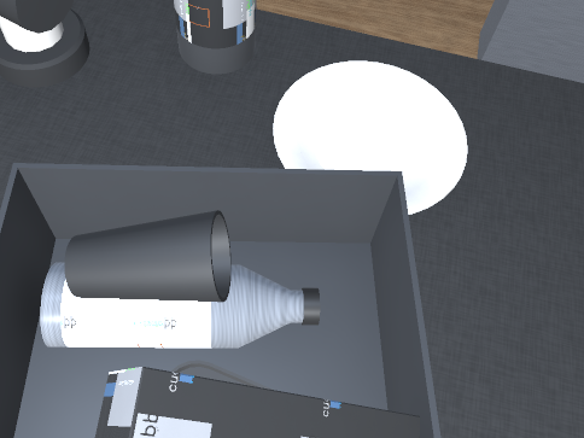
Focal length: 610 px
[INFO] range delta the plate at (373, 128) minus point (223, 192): 0.152 m
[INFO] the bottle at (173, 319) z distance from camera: 0.472 m
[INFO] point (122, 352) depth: 0.517 m
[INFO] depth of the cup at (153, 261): 0.420 m
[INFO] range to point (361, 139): 0.641 m
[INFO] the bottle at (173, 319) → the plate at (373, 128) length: 0.304 m
